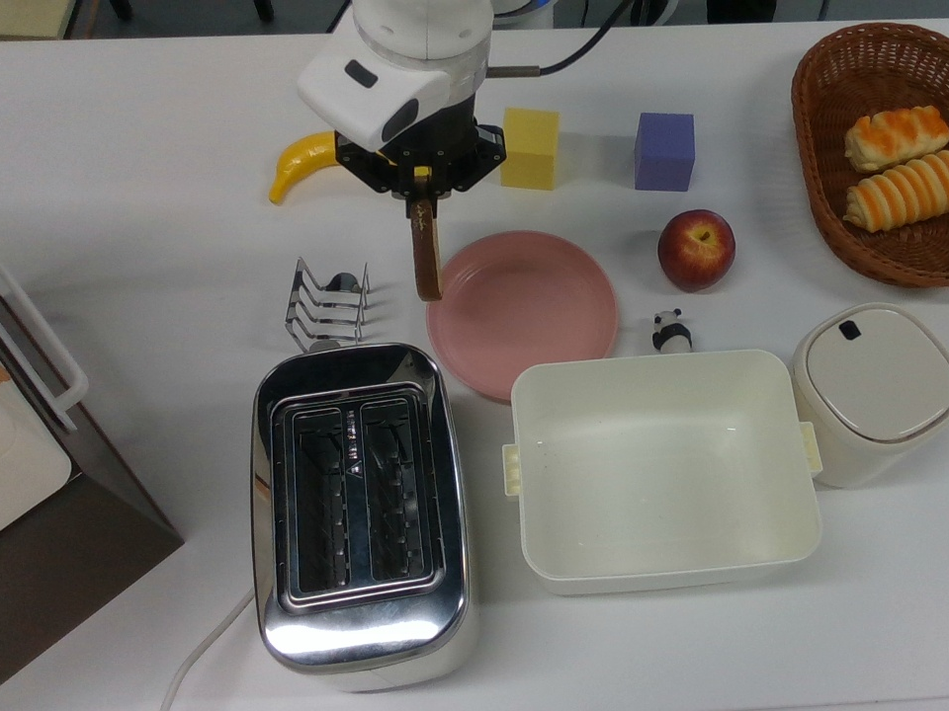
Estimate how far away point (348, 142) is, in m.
0.665
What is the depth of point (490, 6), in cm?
54.5
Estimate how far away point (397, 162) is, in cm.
66.7
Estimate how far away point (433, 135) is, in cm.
61.7
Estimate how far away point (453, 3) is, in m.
0.504
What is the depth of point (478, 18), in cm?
53.5
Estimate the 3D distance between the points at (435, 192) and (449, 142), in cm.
9.4
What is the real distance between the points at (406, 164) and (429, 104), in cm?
11.6
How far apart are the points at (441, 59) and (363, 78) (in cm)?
5.0
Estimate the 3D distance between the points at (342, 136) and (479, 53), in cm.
15.9
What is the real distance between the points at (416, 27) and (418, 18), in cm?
0.7
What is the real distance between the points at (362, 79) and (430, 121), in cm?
6.9
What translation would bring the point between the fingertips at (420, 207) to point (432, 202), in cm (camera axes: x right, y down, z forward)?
1.4, 0.0, -2.4
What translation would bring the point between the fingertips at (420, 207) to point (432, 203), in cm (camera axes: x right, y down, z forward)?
1.4, 0.1, -2.4
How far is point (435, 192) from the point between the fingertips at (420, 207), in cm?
4.6
